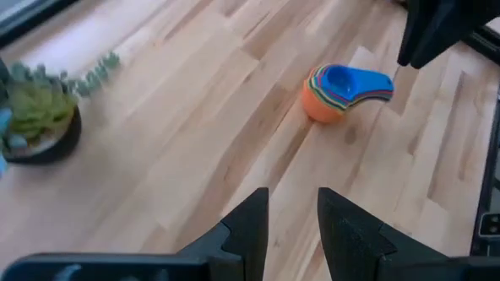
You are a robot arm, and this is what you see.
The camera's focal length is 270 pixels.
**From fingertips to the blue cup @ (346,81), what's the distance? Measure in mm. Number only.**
337

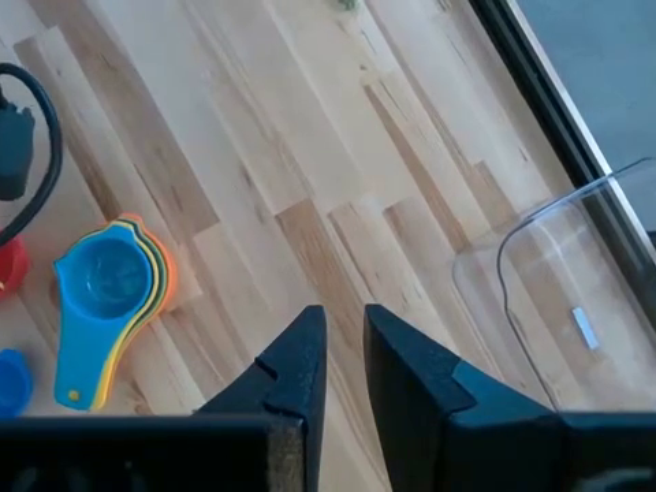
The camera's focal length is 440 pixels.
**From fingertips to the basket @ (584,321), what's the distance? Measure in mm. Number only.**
415

